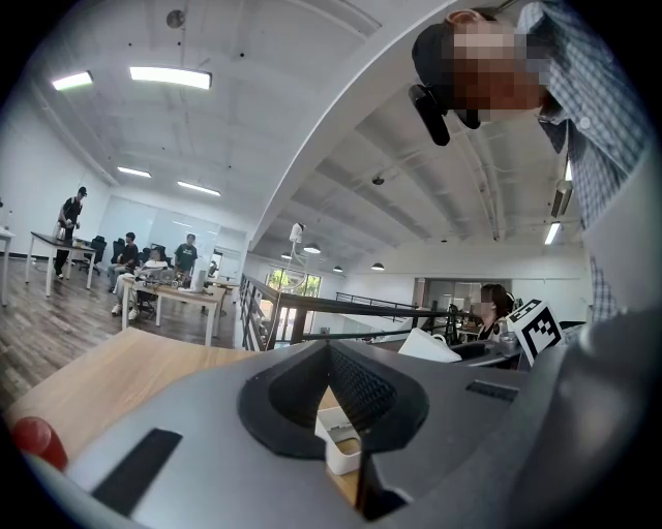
For pixel (212, 200) and pixel (430, 166), whose distance to the camera is larger? pixel (212, 200)
For pixel (257, 321) and pixel (257, 267), whose distance to the camera is larger? pixel (257, 267)
For pixel (353, 209) and pixel (421, 165), whose distance to the camera is larger? pixel (353, 209)
Work out how far pixel (465, 212) is from pixel (421, 165). 2.08 m
How far into the scene is pixel (465, 212), counting from the camera? 3.17 m
I'd like to know the distance between pixel (353, 209) and pixel (257, 267). 4.09 m
